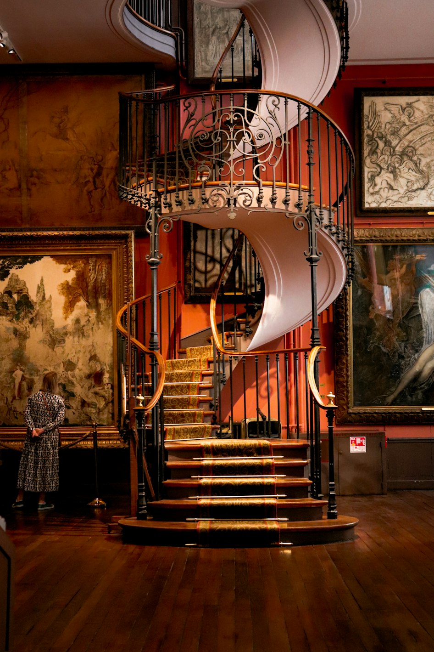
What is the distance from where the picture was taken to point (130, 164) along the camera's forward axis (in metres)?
6.02

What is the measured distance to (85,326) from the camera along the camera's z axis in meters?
7.52

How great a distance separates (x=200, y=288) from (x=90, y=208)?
159 cm

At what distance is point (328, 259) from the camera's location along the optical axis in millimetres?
6395

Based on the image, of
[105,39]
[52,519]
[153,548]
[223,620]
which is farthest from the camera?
[105,39]

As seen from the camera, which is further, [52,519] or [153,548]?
[52,519]

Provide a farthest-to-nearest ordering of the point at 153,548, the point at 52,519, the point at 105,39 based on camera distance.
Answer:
the point at 105,39 → the point at 52,519 → the point at 153,548

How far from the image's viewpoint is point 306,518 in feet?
16.4

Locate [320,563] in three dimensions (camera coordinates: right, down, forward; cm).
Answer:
(65, 150, 417)

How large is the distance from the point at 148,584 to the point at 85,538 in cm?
141

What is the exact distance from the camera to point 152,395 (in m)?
5.39

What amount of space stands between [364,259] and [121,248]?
111 inches

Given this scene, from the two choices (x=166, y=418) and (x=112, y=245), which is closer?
(x=166, y=418)

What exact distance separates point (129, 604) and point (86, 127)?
5908 millimetres

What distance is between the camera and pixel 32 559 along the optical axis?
431 cm

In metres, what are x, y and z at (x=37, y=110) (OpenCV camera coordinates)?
(-2.11, -2.54, 7.79)

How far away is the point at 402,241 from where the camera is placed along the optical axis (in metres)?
7.69

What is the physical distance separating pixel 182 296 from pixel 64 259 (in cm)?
142

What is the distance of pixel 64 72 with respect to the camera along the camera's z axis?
7.82 metres

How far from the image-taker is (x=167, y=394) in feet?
21.0

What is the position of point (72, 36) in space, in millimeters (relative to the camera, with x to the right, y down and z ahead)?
(-1617, -3224, 7375)

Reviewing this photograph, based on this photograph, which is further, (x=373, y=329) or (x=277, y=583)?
(x=373, y=329)

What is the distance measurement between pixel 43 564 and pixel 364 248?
512 cm
